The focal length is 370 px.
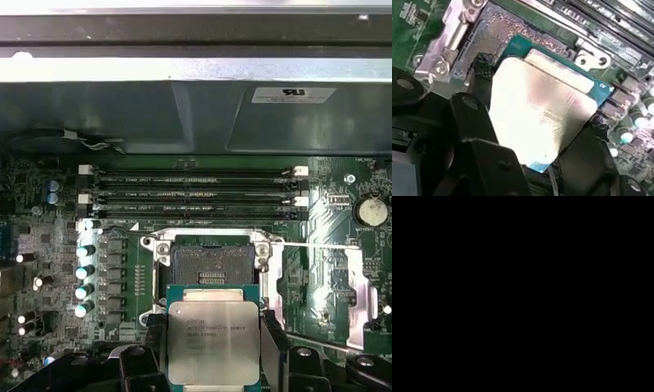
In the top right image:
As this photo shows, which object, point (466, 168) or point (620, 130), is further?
point (620, 130)

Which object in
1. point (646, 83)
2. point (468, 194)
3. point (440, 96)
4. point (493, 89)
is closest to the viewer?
point (468, 194)

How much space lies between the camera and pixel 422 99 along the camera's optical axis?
10.5cm

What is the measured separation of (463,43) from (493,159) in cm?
13.7

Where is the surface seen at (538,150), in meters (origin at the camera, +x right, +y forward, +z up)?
(0.006, 0.158, -0.023)

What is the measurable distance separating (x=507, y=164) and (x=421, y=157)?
32mm

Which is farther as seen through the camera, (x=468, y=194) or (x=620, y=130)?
(x=620, y=130)

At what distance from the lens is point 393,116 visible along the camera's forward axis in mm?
96

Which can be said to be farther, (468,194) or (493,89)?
(493,89)

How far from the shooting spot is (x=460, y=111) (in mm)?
103

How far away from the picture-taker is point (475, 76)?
0.132 metres

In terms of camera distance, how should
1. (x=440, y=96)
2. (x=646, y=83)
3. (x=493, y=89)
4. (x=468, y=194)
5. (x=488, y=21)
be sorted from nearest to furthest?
(x=468, y=194) < (x=440, y=96) < (x=493, y=89) < (x=488, y=21) < (x=646, y=83)

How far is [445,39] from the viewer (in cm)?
21.0

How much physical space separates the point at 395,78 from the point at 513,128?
2.41 inches

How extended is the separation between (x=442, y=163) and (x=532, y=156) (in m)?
0.062

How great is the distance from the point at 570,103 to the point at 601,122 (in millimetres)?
18

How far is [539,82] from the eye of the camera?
14.1 cm

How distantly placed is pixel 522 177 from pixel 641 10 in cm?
15.6

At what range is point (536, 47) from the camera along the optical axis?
0.456ft

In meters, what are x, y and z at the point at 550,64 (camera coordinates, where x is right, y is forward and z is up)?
(0.010, 0.140, 0.012)

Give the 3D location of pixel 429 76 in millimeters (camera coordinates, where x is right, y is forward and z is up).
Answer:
(-57, 223, 13)

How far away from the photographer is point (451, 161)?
100mm

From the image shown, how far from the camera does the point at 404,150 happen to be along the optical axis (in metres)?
0.101
